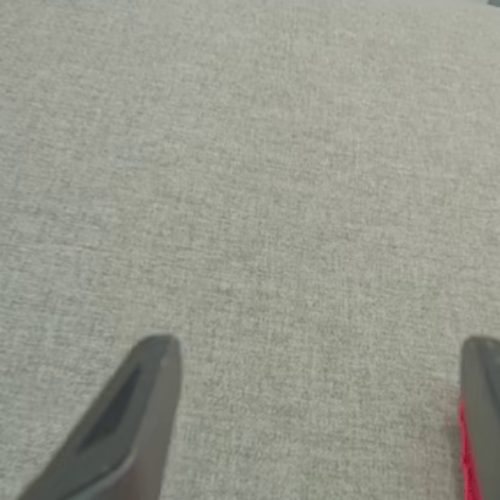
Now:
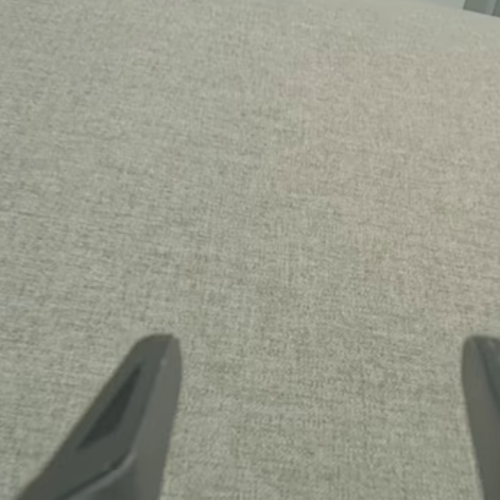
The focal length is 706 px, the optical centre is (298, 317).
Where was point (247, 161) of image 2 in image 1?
[301, 188]
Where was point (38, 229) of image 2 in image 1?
[102, 264]
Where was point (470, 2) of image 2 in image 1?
out of view
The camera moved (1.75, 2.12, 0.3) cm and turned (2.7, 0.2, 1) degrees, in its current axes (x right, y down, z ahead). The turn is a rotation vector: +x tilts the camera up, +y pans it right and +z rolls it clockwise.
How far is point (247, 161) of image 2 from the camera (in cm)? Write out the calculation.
Same point in image 1: (301, 188)
Lens distortion: small
With the camera's turn undone = (301, 188) rotated by (-2.7, -0.2, -1) degrees = (297, 222)
Shift in y = 222 - 161 = 61 px
Pixels from centre = 222 - 317 = -95 px
Depth = (focal length * move down - pixels from centre * move ahead) / shift = (706 * 2.12 - (-95) * 0.3) / 61 = (1496.72 - (-28.5)) / 61 = 1525.22 / 61 = 25.0 cm
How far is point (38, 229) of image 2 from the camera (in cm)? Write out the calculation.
Same point in image 1: (102, 264)
Lens distortion: small
With the camera's turn undone = (102, 264) rotated by (-2.7, -0.2, -1) degrees = (99, 301)
Shift in y = 301 - 229 = 72 px
Pixels from centre = 301 - 317 = -16 px
Depth = (focal length * move down - pixels from centre * move ahead) / shift = (706 * 2.12 - (-16) * 0.3) / 72 = (1496.72 - (-4.8)) / 72 = 1501.52 / 72 = 20.9 cm
